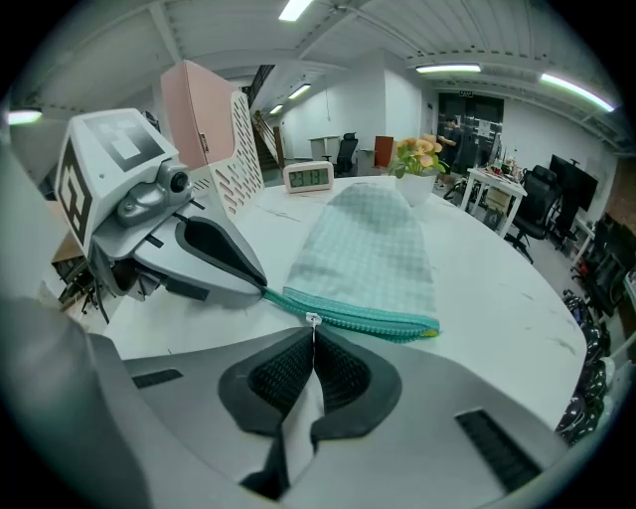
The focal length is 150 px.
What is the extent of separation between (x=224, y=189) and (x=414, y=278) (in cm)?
33.2

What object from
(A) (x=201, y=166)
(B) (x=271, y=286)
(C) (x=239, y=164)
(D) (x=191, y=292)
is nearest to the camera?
(D) (x=191, y=292)

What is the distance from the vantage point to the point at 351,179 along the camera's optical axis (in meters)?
0.48

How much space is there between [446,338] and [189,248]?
214 millimetres

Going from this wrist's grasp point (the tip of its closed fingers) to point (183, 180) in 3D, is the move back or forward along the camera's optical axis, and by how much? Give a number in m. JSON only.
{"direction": "back", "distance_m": 0.020}

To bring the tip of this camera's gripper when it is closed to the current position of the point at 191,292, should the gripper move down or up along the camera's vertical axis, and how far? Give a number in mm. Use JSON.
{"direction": "up", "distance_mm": 24}

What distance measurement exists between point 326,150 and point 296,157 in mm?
1444

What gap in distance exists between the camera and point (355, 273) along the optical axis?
0.13 m

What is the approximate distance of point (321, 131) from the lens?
132.00 inches

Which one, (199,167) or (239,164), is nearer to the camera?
(199,167)

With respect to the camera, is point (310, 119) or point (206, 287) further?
point (310, 119)

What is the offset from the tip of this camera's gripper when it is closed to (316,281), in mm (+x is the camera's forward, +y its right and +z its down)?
(25, 7, -26)

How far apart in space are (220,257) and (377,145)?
11.048 feet

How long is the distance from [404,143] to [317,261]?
0.30 meters

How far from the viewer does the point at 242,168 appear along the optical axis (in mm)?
327

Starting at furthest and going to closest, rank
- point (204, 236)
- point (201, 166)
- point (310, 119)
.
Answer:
1. point (310, 119)
2. point (201, 166)
3. point (204, 236)

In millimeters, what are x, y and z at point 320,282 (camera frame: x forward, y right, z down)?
(130, 4, 28)

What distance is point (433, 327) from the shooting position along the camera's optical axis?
0.09 m

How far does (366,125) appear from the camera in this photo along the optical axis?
247.8 cm

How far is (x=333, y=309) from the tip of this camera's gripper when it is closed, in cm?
2.2

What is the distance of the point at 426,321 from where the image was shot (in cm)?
9.2

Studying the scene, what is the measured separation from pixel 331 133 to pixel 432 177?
4.09 m

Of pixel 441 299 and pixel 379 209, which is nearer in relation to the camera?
pixel 441 299

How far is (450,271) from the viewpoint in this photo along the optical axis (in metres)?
0.14

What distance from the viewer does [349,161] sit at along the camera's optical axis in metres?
2.73

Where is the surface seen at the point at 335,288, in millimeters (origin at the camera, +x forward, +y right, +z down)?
(124, 16, 32)

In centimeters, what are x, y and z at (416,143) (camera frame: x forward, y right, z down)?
(21.9, 19.3, -20.7)
